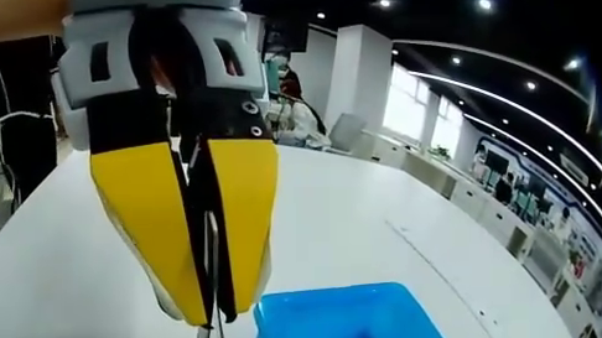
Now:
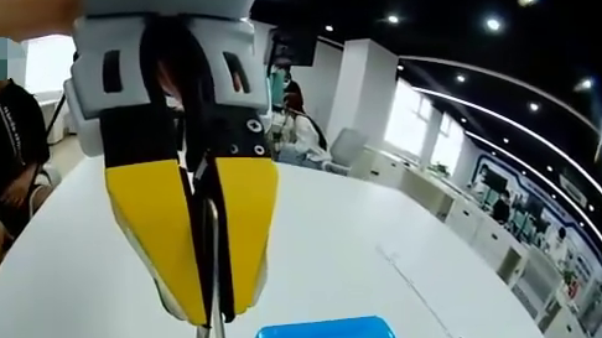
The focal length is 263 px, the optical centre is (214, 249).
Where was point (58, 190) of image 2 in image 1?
[50, 180]
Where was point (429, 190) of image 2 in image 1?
[431, 171]
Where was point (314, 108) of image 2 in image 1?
[311, 96]
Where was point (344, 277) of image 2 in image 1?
[355, 250]
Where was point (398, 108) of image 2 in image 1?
[395, 92]
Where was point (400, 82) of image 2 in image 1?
[396, 66]
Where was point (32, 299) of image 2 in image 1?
[16, 284]
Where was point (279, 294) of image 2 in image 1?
[284, 267]
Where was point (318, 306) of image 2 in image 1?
[329, 279]
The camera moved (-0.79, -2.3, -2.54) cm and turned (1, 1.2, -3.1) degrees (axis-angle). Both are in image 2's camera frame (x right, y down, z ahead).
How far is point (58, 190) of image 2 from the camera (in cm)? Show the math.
Same point in image 1: (50, 180)
Lens distortion: too large to triangulate
Depth ~ 41.4 cm
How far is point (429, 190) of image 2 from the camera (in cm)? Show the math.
Same point in image 1: (431, 171)
Lens distortion: too large to triangulate
Depth ~ 220.0 cm
